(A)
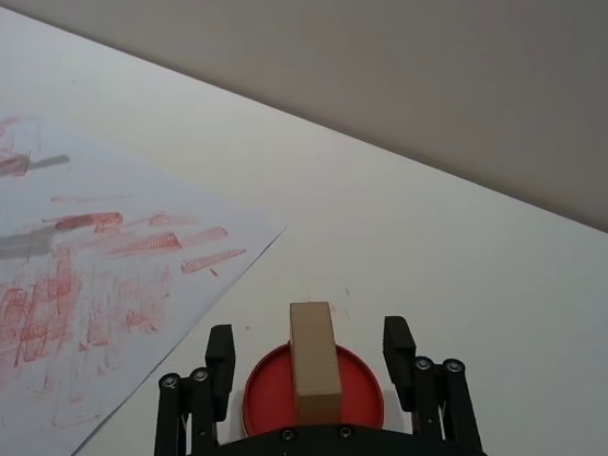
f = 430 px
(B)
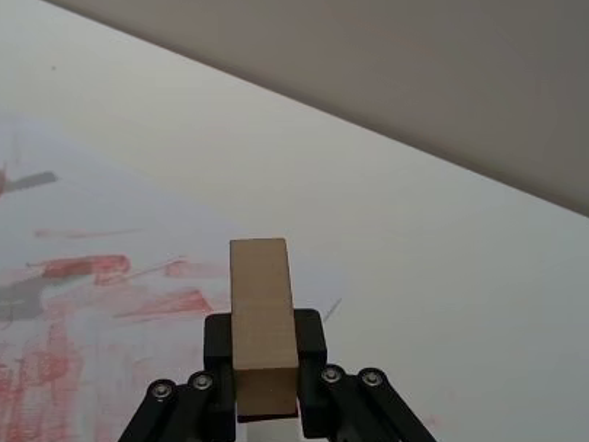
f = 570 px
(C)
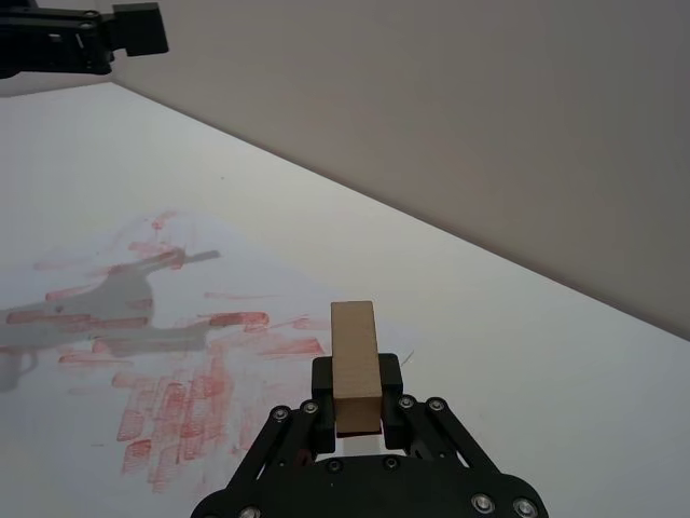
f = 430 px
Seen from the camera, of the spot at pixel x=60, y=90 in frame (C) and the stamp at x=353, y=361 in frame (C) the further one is the spot at pixel x=60, y=90 in frame (C).
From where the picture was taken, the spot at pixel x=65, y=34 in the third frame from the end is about 20.3 inches away.
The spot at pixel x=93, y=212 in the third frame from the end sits 11.2 inches from the camera.
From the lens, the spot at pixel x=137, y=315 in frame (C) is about 11.6 inches away.
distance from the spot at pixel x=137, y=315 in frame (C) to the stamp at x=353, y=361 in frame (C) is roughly 8.0 inches
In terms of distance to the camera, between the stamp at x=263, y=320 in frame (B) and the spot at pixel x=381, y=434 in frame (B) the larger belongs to the stamp at x=263, y=320 in frame (B).
